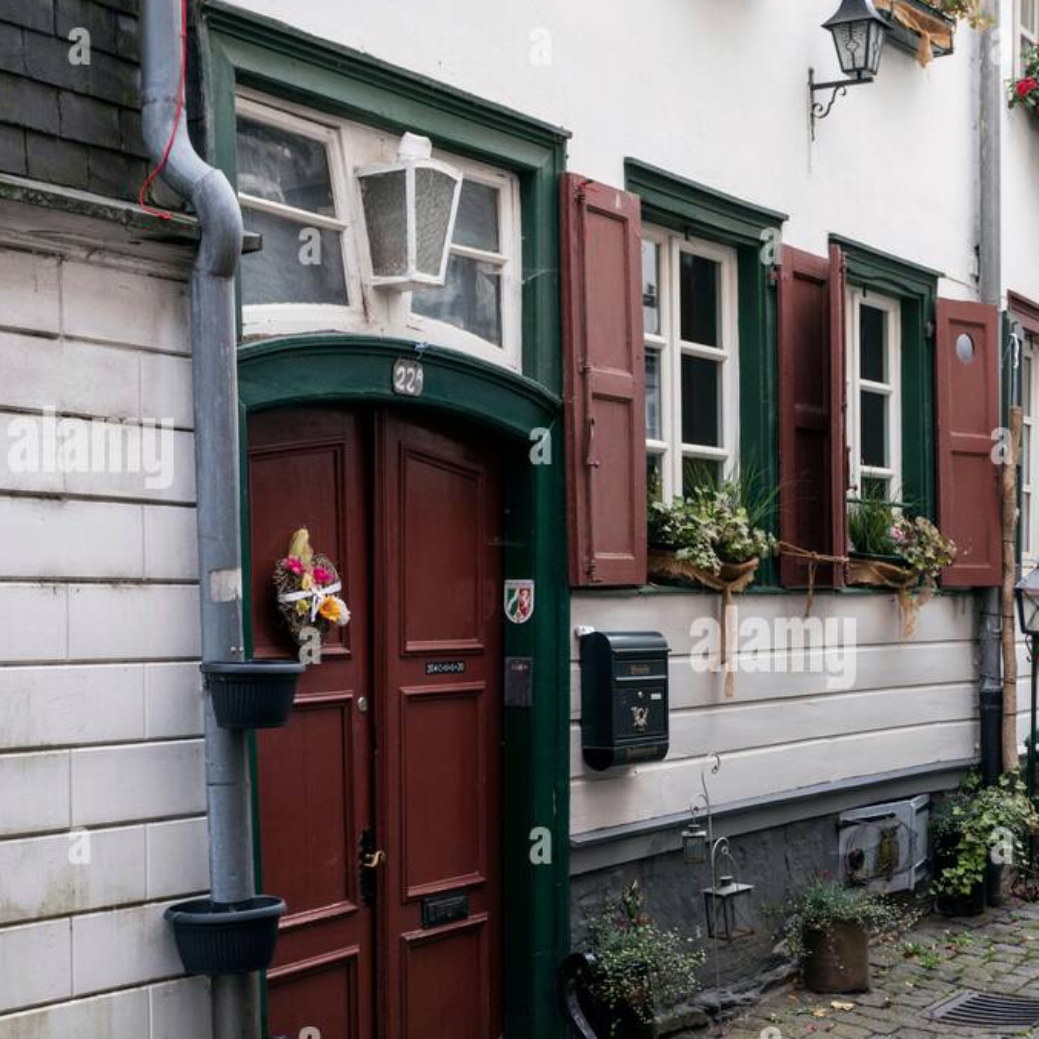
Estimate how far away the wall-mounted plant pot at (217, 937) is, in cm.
462.1
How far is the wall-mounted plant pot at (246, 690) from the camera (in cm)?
459.8
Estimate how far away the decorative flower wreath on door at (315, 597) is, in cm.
516.0
